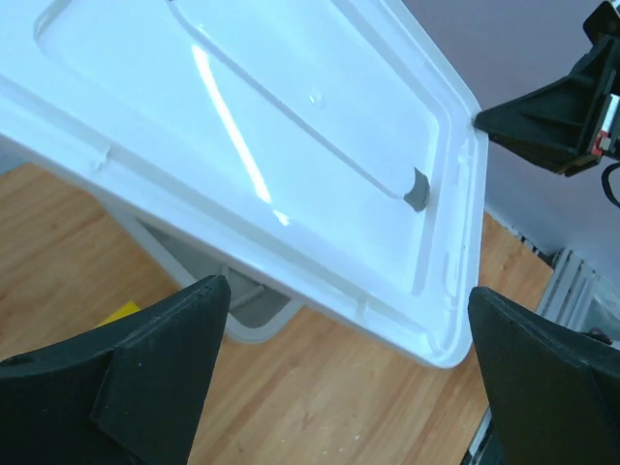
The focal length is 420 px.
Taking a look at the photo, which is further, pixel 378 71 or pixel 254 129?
pixel 378 71

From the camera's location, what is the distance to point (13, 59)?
0.441ft

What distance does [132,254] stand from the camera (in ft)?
1.86

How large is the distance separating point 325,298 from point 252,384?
0.38 meters

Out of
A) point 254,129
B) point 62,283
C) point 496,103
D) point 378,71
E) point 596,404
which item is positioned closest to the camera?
point 596,404

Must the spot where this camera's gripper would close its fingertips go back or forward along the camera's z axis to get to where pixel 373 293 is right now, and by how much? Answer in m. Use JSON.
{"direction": "forward", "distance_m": 0.058}

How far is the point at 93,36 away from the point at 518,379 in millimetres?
182

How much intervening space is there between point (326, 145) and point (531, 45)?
57.1 centimetres

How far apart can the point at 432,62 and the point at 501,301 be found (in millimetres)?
233

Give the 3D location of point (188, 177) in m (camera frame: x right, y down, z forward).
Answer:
(-0.044, -0.020, 0.159)

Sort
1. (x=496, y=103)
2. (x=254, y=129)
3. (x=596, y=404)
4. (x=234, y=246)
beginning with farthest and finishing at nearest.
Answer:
(x=496, y=103) → (x=254, y=129) → (x=234, y=246) → (x=596, y=404)

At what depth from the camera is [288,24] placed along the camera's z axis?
22.7 cm

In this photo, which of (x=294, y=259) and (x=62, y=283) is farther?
(x=62, y=283)

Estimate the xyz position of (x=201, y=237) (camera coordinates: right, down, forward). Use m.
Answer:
(-0.040, 0.002, 0.161)

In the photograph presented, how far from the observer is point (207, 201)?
16.2 cm

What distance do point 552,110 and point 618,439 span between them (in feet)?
1.04

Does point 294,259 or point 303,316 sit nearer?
point 294,259

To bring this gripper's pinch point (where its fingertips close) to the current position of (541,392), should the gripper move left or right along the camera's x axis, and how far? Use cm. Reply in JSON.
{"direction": "right", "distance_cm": 3.8}

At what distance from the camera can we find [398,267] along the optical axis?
9.40 inches

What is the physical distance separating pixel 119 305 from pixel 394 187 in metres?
0.42

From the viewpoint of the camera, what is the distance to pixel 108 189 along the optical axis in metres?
0.14

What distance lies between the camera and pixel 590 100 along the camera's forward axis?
304 mm

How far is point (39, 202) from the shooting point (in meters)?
0.57

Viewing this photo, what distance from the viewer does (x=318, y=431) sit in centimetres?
52.5

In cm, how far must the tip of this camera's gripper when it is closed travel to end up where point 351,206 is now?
8.5

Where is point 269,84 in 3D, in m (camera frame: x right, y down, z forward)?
(-0.019, -0.072, 0.208)

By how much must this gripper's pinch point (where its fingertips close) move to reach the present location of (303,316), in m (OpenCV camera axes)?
(-0.021, 0.097, 0.441)
